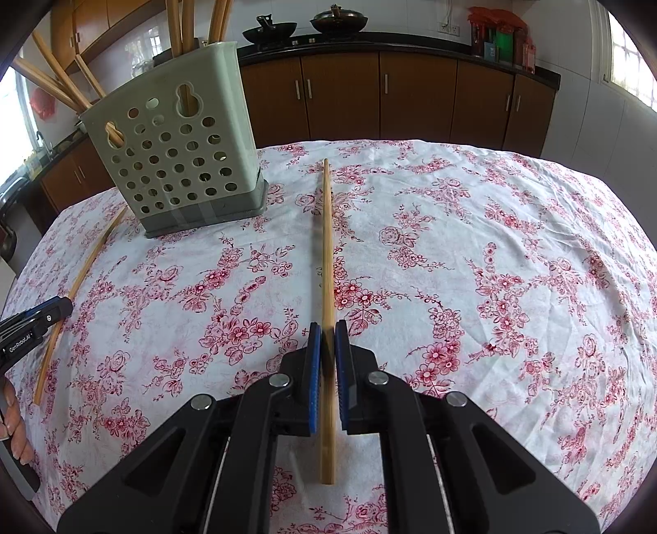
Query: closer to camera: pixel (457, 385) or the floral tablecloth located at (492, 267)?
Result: pixel (457, 385)
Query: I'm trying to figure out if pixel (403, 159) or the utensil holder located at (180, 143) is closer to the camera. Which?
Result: the utensil holder located at (180, 143)
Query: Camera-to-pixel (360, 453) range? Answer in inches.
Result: around 3.6 inches
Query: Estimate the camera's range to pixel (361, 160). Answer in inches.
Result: around 10.1 inches
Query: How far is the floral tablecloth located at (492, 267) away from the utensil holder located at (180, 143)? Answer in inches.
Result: around 9.5 inches
